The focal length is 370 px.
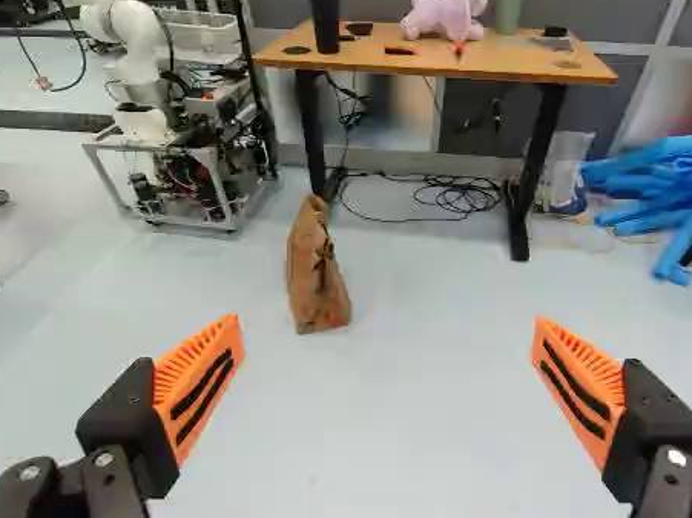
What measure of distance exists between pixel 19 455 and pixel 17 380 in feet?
0.863

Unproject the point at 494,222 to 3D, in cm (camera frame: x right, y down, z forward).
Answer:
(67.7, -16.2, 159.1)

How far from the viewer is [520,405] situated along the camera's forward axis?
97.7 centimetres

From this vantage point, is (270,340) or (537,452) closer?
(537,452)

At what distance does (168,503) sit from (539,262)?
139.0 centimetres

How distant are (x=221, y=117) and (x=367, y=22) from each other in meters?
0.722

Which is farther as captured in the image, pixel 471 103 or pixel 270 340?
pixel 471 103

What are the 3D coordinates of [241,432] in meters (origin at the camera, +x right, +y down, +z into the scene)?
(-0.270, 0.459, 1.005)

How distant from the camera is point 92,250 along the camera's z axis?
1.625 meters

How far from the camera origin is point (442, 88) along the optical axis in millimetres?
1610

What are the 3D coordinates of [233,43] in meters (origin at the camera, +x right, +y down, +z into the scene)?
(-0.424, -0.825, 1.428)

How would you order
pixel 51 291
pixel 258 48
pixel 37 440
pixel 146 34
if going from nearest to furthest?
pixel 37 440 → pixel 146 34 → pixel 51 291 → pixel 258 48

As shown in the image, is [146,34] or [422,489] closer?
[422,489]

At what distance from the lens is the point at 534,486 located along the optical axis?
2.736ft

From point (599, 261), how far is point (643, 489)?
5.200 ft

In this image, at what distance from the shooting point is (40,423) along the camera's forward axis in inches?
42.34

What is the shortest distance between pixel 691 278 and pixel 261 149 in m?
1.845

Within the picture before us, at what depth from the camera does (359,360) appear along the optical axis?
113.2 cm

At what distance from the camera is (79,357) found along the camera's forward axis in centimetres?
122.9

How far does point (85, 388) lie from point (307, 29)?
138.7 centimetres

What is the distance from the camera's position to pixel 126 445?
0.388 ft

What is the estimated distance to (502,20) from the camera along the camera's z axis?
1258 millimetres

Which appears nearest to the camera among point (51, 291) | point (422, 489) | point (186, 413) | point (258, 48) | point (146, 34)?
point (186, 413)
